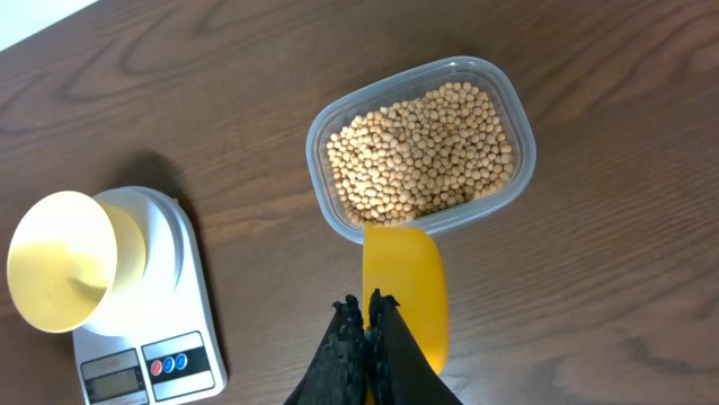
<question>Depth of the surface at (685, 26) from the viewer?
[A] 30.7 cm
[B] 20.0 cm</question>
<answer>[A]</answer>
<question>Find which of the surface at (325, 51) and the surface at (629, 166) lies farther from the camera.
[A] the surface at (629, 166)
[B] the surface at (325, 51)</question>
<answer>[B]</answer>
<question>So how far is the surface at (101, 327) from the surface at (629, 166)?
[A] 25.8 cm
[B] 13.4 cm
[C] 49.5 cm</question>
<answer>[C]</answer>
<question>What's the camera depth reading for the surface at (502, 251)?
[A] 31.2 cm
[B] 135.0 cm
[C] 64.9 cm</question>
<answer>[A]</answer>
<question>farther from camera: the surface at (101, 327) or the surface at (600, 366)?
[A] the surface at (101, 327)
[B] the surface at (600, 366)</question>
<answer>[A]</answer>
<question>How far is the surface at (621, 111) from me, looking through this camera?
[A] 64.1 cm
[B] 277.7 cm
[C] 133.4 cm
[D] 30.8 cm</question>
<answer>[D]</answer>
